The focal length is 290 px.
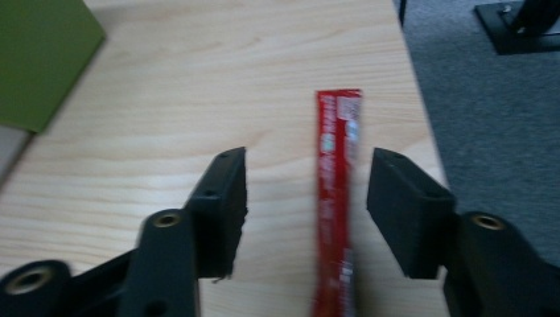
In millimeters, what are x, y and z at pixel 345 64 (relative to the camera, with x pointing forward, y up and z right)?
(196, 65, 46)

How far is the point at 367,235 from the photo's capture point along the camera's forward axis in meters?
0.13

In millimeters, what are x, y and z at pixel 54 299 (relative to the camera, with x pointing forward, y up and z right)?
(50, -25, -39)

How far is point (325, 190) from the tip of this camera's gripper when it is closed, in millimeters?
30

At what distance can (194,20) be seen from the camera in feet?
0.87

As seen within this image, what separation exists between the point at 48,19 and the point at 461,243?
0.29 meters

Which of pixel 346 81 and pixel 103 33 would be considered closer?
pixel 346 81

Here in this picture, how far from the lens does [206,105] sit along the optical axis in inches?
7.70

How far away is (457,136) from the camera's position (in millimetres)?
841

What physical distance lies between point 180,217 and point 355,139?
11.2 cm

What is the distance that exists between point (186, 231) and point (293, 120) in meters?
0.12

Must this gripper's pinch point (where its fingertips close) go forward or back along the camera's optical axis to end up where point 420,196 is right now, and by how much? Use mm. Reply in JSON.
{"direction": "back", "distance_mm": 42}

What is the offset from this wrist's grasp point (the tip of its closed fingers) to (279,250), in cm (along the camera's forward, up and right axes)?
(1.9, -3.4, -0.9)

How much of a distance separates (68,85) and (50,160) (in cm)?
7.0

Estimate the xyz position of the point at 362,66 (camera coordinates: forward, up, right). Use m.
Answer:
(0.192, 0.062, 0.056)

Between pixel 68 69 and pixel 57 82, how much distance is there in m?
0.02

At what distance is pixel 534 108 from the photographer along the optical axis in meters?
0.85

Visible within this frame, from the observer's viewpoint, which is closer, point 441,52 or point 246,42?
point 246,42

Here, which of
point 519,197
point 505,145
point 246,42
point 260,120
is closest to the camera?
point 260,120

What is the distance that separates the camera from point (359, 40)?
208 mm

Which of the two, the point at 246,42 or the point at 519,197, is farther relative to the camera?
the point at 519,197

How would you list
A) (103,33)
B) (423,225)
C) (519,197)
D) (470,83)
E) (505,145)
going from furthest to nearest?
1. (470,83)
2. (505,145)
3. (519,197)
4. (103,33)
5. (423,225)

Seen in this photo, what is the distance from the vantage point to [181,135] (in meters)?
0.18

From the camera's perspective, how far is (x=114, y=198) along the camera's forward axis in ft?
0.54

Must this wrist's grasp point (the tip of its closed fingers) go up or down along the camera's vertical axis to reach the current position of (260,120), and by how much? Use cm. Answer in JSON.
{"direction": "up", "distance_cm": 3.2}

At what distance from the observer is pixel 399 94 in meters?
0.17

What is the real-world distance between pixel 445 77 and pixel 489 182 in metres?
0.41
